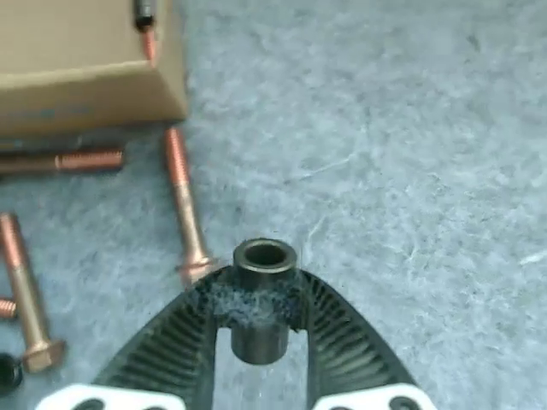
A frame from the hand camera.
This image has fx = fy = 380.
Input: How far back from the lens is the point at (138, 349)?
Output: Depth: 86 millimeters.
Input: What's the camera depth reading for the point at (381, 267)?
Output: That's 182 millimeters.
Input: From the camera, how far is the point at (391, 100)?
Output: I'd estimate 192 millimeters.
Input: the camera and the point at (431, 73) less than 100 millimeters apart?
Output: no
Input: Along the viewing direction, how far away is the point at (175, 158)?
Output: Somewhere near 185 millimeters.
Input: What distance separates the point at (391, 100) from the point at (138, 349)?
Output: Roughly 160 millimeters.
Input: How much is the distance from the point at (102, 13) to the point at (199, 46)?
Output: Straight line: 55 millimeters.
